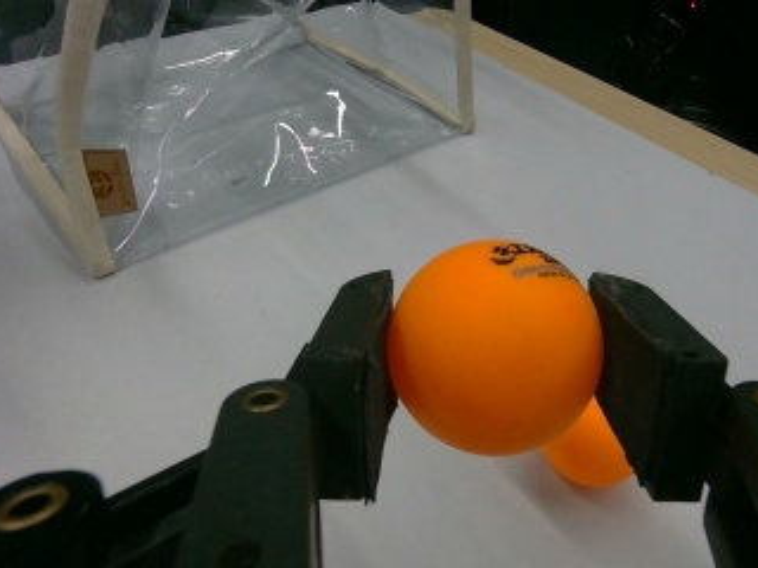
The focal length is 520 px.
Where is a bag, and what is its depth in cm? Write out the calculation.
Location: (183, 112)
Endpoints: (1, 138), (448, 138)
Span in pixels = 448 − 1 = 447 px
Actual span ≈ 27.9 cm
Depth = focal length × actual span ÷ span in pixels = 520 × 27.9 ÷ 447 = 32.5 cm
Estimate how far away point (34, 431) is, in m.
0.190
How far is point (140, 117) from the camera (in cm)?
34.7
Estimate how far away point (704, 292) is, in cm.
26.7
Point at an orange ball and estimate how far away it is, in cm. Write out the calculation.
Location: (493, 330)
Endpoints: (419, 272), (570, 422)
Span in pixels = √((570 − 419)² + (422 − 272)²) = 213 px
Actual span ≈ 3.6 cm
Depth = focal length × actual span ÷ span in pixels = 520 × 3.6 ÷ 213 = 8.8 cm
